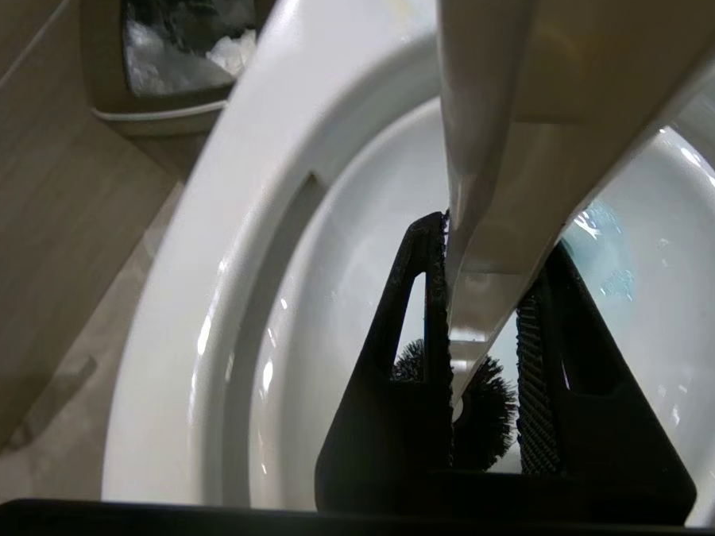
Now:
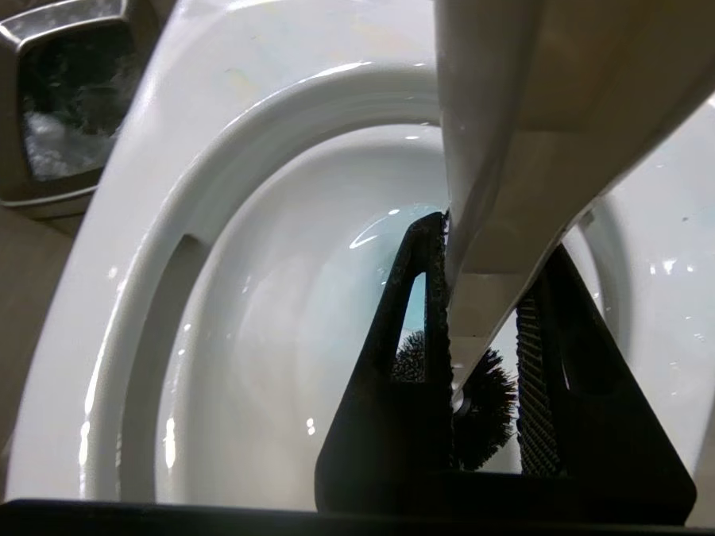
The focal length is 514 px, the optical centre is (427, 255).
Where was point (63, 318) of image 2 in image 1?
[176, 246]
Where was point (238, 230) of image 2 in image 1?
[357, 176]
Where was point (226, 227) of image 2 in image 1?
[346, 170]
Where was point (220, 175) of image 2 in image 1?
[356, 110]
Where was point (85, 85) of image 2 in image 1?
[185, 1]
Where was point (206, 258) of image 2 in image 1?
[319, 204]
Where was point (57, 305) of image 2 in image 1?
[170, 230]
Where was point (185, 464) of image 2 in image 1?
[278, 425]
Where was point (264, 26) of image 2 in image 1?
out of view
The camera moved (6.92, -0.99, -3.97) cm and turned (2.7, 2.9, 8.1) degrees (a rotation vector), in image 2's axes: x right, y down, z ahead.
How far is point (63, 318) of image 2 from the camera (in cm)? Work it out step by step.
In image 1: (176, 246)
Lens distortion: small
Without the rotation = (176, 246) rotated by (-2.7, -2.9, -8.1) degrees = (146, 309)
Shift in x = 146 − 63 = 83 px
Pixels from centre = 146 − 427 = -281 px
Depth = (focal length × move right − pixels from centre × move ahead) ÷ shift = (514 × 6.92 − (-281) × (-3.97)) ÷ 83 = (3556.88 − 1115.57) ÷ 83 = 2441.31 ÷ 83 = 29.4 cm
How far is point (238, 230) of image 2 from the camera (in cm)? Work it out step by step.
In image 1: (357, 176)
Lens distortion: small
Without the rotation = (357, 176) rotated by (-2.7, -2.9, -8.1) degrees = (322, 212)
Shift in x = 322 − 238 = 84 px
Pixels from centre = 322 − 427 = -105 px
Depth = (focal length × move right − pixels from centre × move ahead) ÷ shift = (514 × 6.92 − (-105) × (-3.97)) ÷ 84 = (3556.88 − 416.85) ÷ 84 = 3140.03 ÷ 84 = 37.4 cm
